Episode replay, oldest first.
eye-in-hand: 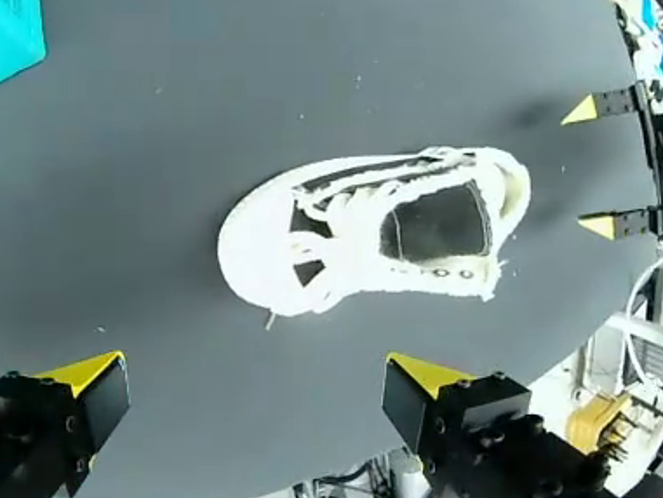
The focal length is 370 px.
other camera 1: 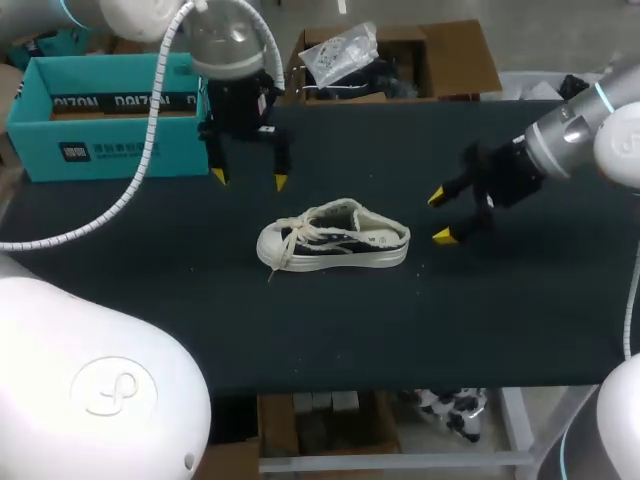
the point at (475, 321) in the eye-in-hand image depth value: 35 centimetres
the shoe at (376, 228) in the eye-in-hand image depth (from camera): 22 centimetres
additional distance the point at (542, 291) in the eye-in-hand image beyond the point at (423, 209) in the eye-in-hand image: 15 centimetres
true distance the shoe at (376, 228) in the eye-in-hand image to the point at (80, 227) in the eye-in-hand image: 22 centimetres
